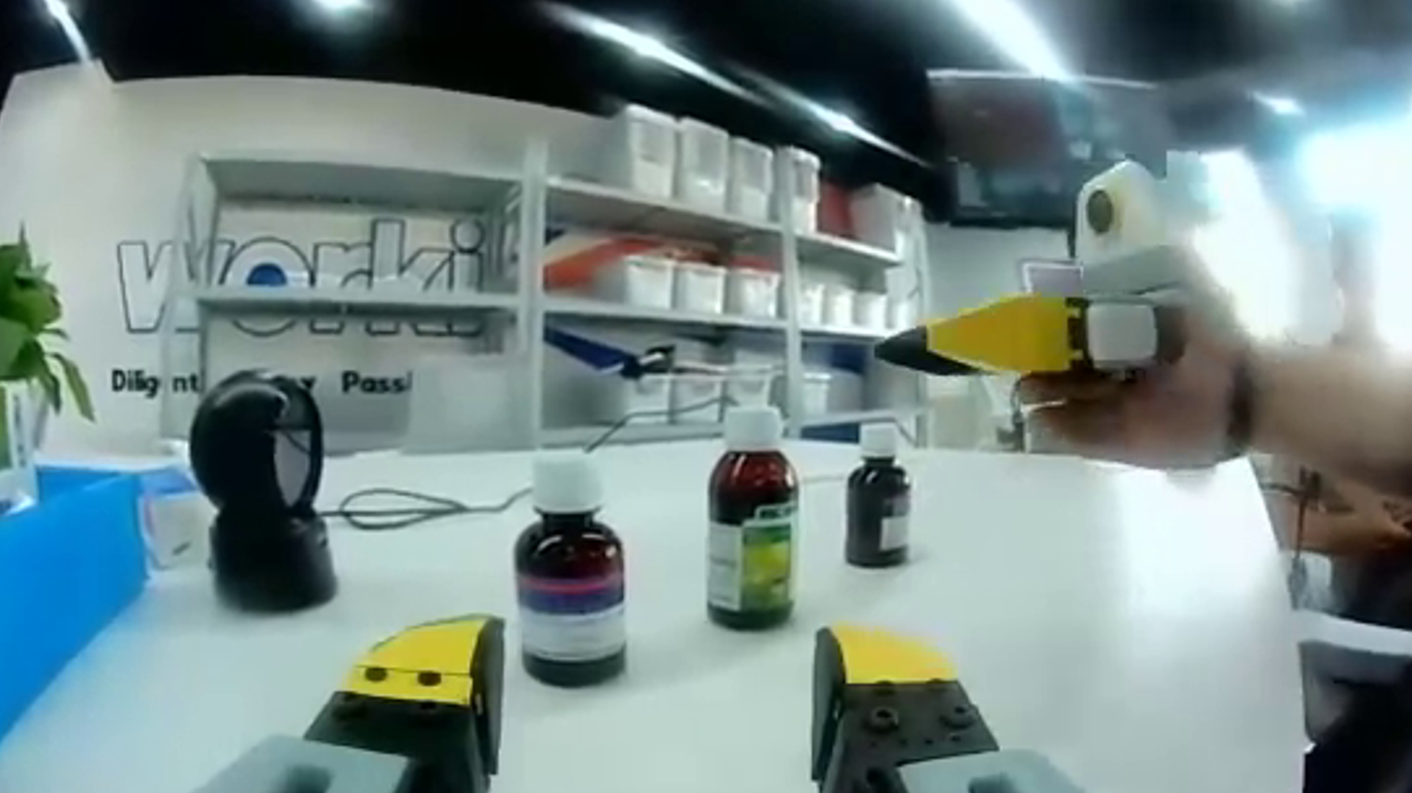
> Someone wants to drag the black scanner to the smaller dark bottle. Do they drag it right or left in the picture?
right
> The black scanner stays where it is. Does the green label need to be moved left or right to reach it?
left
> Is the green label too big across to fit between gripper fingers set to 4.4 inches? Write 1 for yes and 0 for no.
0
